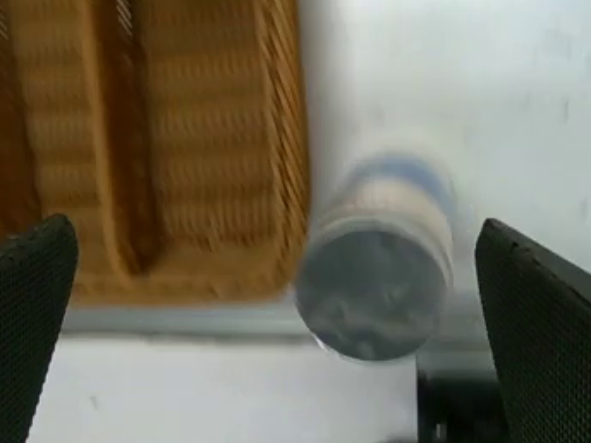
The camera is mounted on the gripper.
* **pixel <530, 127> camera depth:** 35.9 cm
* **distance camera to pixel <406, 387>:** 41.3 cm
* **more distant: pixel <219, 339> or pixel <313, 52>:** Pixel <219, 339>
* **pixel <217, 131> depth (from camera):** 38.9 cm
